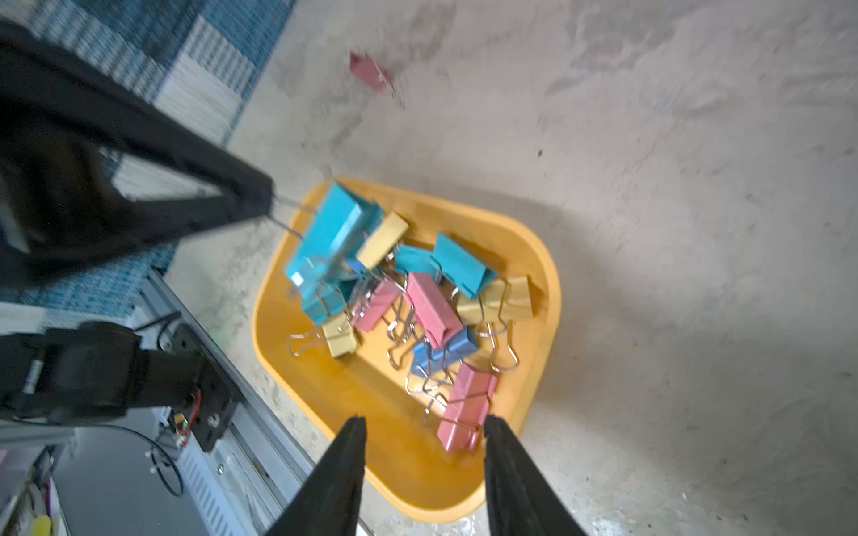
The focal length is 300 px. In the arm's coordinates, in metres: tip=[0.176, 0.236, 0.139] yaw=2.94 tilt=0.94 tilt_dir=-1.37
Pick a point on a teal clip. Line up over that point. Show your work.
Teal clip: pixel (469, 274)
Going straight down, the gripper lands at: (519, 413)
Gap right in the image ≈ -0.018 m
Gap up in the image ≈ 0.085 m
Image right, in the arm's axes = (cos(yaw), sin(yaw)) = (cos(2.94), sin(2.94)) = (-0.980, 0.200)
Image up, in the arm's axes = (-sin(yaw), cos(yaw)) = (-0.200, -0.980)
Move = gap right * image right + gap up * image up = -0.018 * (-0.980, 0.200) + 0.085 * (-0.200, -0.980) = (0.001, -0.087) m
New position = tip + move = (0.176, 0.236) + (0.001, -0.087) = (0.177, 0.149) m
Length of the move = sqrt(0.001^2 + (-0.087)^2) = 0.087 m
Lined up already (within 0.02 m)? 0.087 >= 0.02, so no
